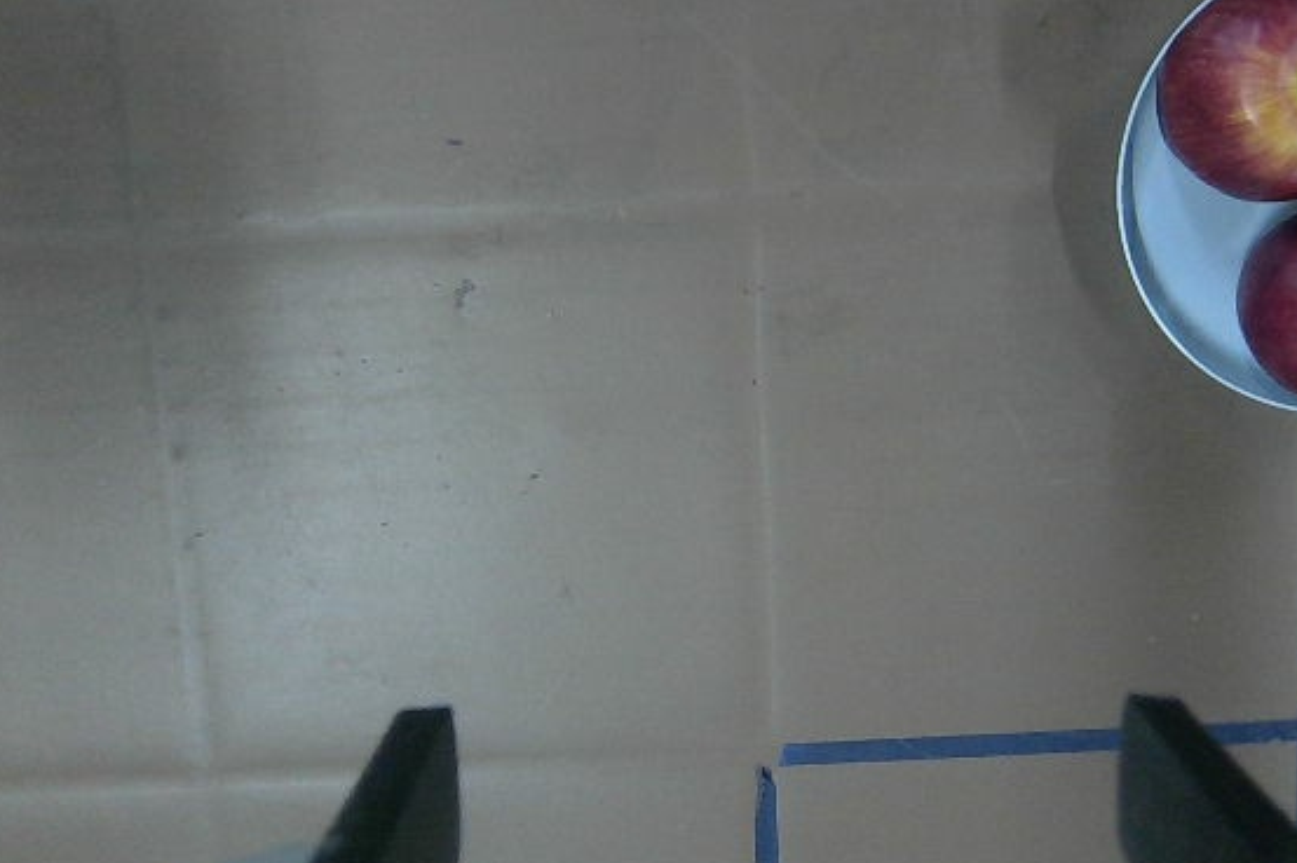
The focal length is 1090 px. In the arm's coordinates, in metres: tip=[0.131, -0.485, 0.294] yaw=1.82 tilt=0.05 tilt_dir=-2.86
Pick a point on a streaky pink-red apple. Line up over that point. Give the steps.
Streaky pink-red apple: at (1284, 87)
Going straight down, the gripper lands at: (738, 437)
Offset right in the image ≈ 0.184 m
Offset up in the image ≈ 0.126 m
Image right, in the arm's axes = (cos(yaw), sin(yaw)) = (cos(1.82), sin(1.82)) = (-0.247, 0.969)
Image up, in the arm's axes = (-sin(yaw), cos(yaw)) = (-0.969, -0.247)
Move = offset right × image right + offset up × image up = 0.184 × (-0.247, 0.969) + 0.126 × (-0.969, -0.247) = (-0.168, 0.147) m
Goal = tip + move = (0.131, -0.485) + (-0.168, 0.147) = (-0.037, -0.338) m
Length of the move = √((-0.168)² + 0.147²) = 0.223 m
Lined up already (within 0.02 m)? 0.223 ≥ 0.02, so no
